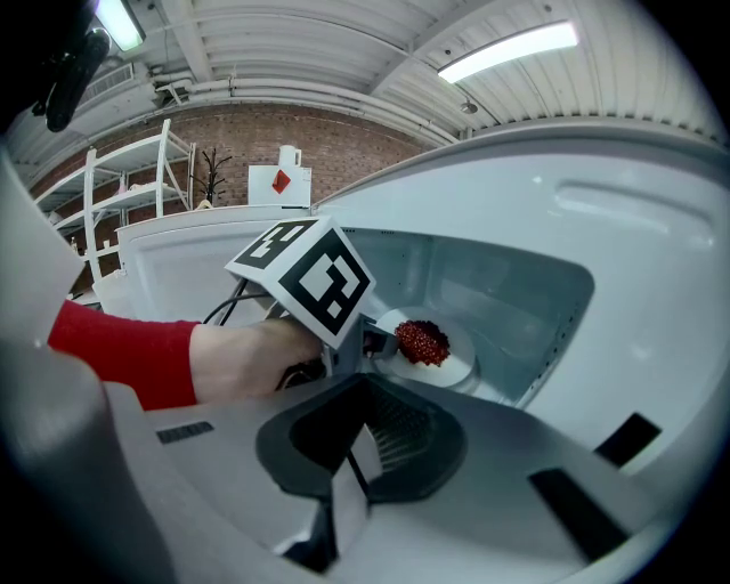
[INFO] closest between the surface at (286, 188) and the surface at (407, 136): surface at (286, 188)
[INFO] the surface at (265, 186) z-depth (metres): 1.17
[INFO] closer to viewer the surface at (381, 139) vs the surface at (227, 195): surface at (227, 195)
